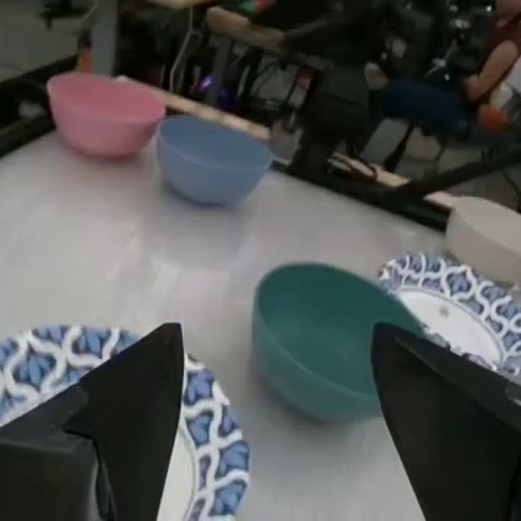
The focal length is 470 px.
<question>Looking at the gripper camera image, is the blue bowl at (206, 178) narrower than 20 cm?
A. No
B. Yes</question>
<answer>B</answer>
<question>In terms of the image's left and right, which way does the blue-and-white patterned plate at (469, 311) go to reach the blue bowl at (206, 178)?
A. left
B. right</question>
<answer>A</answer>
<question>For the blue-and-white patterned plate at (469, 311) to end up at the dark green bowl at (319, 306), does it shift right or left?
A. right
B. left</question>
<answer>B</answer>
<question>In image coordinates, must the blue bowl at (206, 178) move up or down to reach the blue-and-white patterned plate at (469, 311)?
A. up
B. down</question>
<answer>B</answer>
